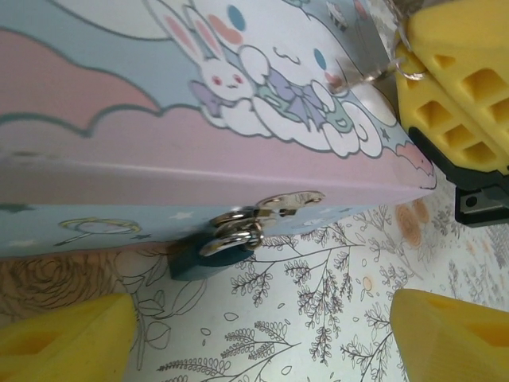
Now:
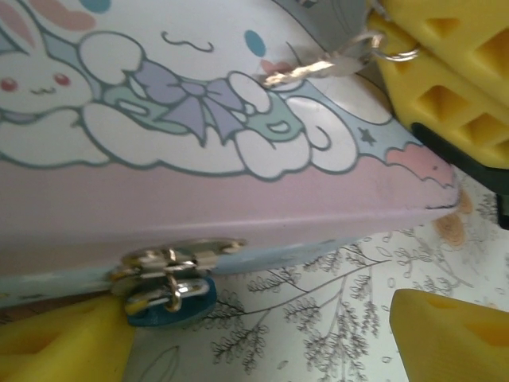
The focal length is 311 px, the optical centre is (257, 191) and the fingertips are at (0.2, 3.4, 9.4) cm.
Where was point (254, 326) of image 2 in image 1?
[262, 272]
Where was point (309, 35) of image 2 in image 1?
[346, 53]
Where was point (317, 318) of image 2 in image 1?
[308, 277]
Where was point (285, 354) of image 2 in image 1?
[283, 298]
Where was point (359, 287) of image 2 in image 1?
[340, 261]
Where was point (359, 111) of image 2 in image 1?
[379, 116]
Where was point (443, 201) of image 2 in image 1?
[428, 184]
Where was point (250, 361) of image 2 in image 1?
[258, 298]
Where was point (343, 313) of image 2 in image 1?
[327, 278]
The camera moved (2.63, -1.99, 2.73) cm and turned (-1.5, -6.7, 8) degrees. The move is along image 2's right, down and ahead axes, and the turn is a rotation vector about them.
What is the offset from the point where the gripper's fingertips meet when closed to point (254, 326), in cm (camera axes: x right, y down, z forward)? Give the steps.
Same point in image 1: (262, 272)
Lens distortion: small
With the camera's turn undone = (262, 272) rotated by (1.5, 6.7, -8) degrees = (309, 260)
Shift in y = 260 - 326 = -66 px
Pixels from centre = 260 - 191 = 69 px
Depth = (focal length · move down - pixels from centre · move ahead) / shift = (311 · (-1.99) - 69 · 2.73) / (-66) = (-618.89 - 188.37) / (-66) = -807.26 / (-66) = 12.2 cm
Right of the camera = (x - centre x) · depth / focal length = (254 - 257) · 12.2 / 311 = -0.1 cm
Down from the camera = (y - centre y) · depth / focal length = (326 - 191) · 12.2 / 311 = 5.3 cm
Offset = (right, down, depth) - fingertips = (-0.1, 5.3, 12.2) - (0.2, 3.4, 9.4) = (-0.3, 1.9, 2.8) cm
Between the fingers? no
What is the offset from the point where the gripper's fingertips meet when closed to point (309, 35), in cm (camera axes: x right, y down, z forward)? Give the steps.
Same point in image 1: (346, 53)
Lens distortion: small
With the camera's turn undone = (346, 53) rotated by (1.5, 6.7, -8) degrees = (366, 23)
Shift in x = 366 - 309 = 57 px
Pixels from centre = 366 - 257 = 109 px
Depth = (focal length · move right - pixels from centre · move ahead) / shift = (311 · 2.63 - 109 · 2.73) / 57 = (817.93 - 297.57) / 57 = 520.36 / 57 = 9.1 cm
Right of the camera = (x - centre x) · depth / focal length = (309 - 257) · 9.1 / 311 = 1.5 cm
Down from the camera = (y - centre y) · depth / focal length = (35 - 191) · 9.1 / 311 = -4.6 cm
Offset = (right, down, depth) - fingertips = (1.5, -4.6, 9.1) - (0.2, 3.4, 9.4) = (1.3, -8.0, -0.3) cm
Between the fingers? no
